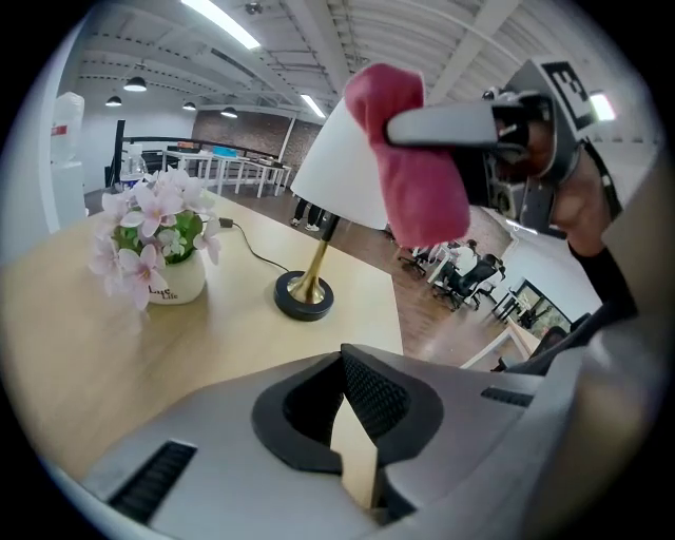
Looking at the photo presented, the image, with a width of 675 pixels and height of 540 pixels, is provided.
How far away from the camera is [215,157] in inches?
82.02

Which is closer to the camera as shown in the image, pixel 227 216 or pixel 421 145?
pixel 421 145

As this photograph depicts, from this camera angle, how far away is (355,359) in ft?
0.286

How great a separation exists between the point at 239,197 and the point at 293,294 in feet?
11.338

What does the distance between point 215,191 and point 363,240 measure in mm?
3233

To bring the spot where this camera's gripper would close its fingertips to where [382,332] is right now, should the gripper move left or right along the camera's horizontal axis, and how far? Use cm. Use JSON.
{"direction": "right", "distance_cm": 9.3}

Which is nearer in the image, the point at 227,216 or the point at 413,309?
the point at 227,216

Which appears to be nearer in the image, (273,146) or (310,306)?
(310,306)

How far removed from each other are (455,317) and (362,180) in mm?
2864

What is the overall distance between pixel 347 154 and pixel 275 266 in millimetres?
316

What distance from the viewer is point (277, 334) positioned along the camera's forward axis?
24.6 centimetres

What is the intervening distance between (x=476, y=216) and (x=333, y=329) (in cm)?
531.7

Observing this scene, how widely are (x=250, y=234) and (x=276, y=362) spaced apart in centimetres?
40.1

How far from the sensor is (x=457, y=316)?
219.6 centimetres

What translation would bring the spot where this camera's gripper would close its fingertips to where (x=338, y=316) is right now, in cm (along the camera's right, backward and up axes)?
(-0.9, -22.5, -5.5)

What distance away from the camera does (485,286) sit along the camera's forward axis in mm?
2800

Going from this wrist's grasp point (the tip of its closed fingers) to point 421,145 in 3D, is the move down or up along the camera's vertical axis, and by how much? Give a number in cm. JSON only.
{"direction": "up", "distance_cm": 13.6}

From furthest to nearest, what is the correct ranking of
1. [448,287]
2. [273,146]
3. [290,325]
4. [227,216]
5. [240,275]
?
[273,146], [448,287], [227,216], [240,275], [290,325]

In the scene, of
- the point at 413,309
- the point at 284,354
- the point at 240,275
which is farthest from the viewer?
the point at 413,309

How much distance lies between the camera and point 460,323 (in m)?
2.069

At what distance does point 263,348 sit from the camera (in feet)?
0.709

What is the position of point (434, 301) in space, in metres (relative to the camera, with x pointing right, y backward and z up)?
(1.556, -2.333, -0.559)

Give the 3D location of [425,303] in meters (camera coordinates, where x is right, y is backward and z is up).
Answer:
(1.304, -2.175, -0.545)

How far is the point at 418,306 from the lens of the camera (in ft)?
6.608

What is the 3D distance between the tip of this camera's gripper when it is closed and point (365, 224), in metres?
0.129

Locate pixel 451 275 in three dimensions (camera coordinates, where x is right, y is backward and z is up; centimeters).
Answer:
(204.3, -250.7, -16.1)

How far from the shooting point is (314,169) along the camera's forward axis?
166 mm
